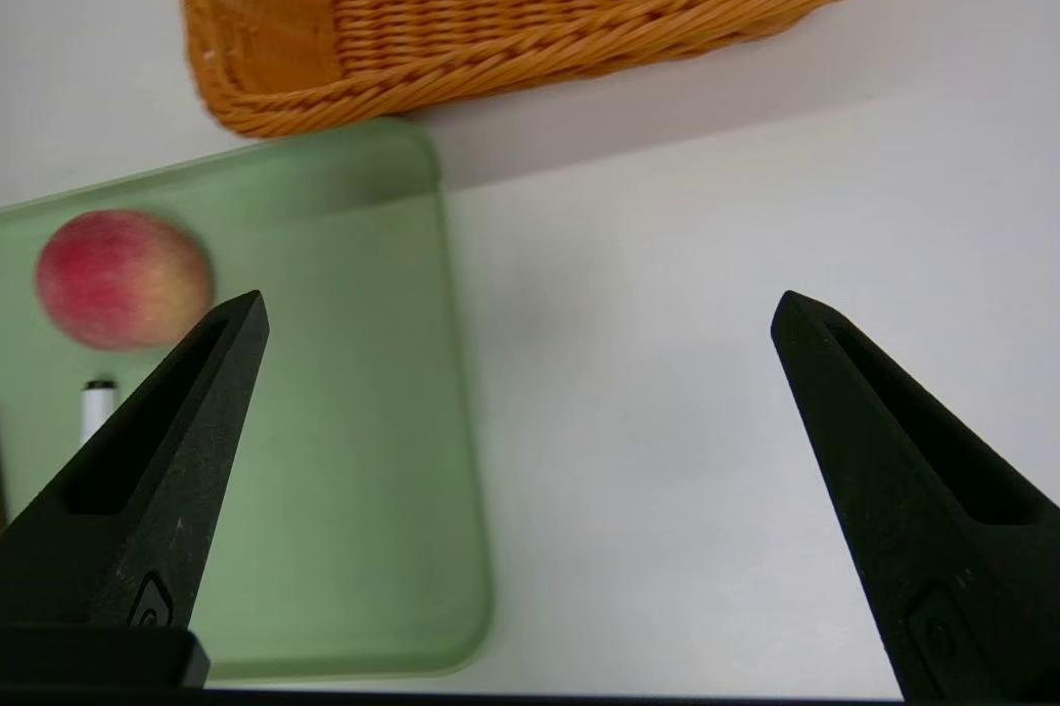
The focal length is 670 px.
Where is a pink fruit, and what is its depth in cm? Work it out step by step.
Position in the image: (125, 288)
Edges: (124, 209), (124, 349)
Span in the image = 349 - 209 = 140 px
Physical span ~ 6.6 cm
Distance = focal length * physical span / span in the image = 670 * 6.6 / 140 = 31.6 cm
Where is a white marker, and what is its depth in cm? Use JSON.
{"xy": [98, 392], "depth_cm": 35.1}
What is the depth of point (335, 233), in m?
0.34
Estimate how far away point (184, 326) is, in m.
0.33
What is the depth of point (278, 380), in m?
0.34
